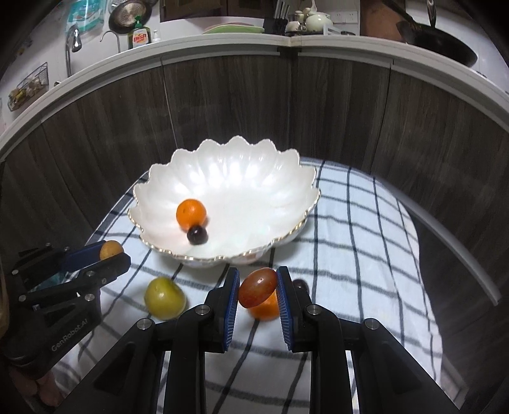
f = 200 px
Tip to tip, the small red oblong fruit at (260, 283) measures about 3 centimeters.
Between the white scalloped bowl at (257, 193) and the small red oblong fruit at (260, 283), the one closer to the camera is the small red oblong fruit.
